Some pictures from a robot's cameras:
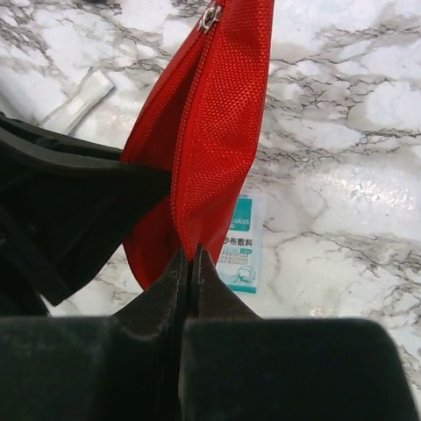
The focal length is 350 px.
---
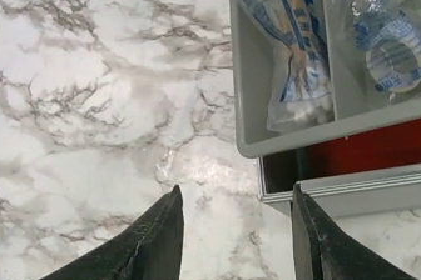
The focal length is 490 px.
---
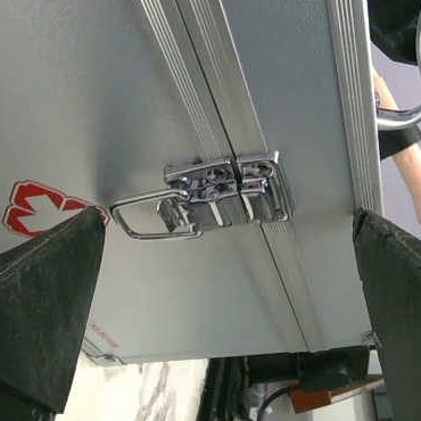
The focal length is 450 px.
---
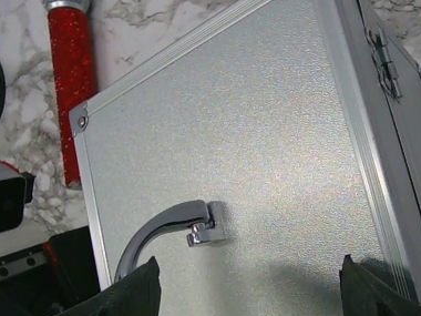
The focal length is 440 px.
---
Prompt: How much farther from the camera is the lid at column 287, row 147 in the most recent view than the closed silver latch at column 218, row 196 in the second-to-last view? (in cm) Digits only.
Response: 2.7

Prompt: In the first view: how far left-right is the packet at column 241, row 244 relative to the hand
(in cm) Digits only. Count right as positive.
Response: 4.0

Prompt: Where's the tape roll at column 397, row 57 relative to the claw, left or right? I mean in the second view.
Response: right

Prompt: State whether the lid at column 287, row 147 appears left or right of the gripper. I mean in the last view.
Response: right

